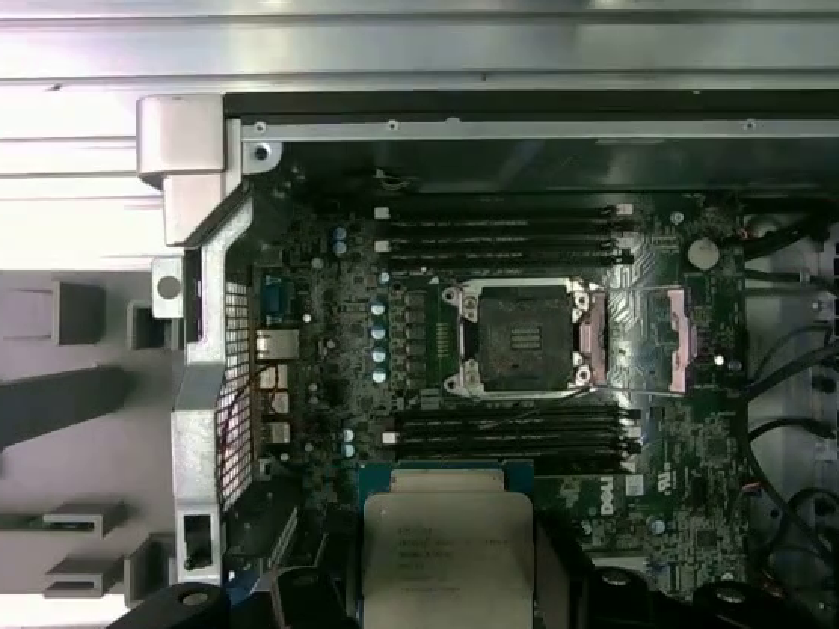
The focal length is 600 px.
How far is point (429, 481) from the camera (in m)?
0.15
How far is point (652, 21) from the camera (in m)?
0.40
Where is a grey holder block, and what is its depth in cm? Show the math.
Pixel: (76, 576)
Edges: (82, 557), (82, 596)
Size in the image = 596 - 557 = 39 px
Real size ~ 2.4 cm
Depth = focal length * real size / size in the image = 600 * 2.4 / 39 = 36.9 cm
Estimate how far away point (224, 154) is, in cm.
22.4
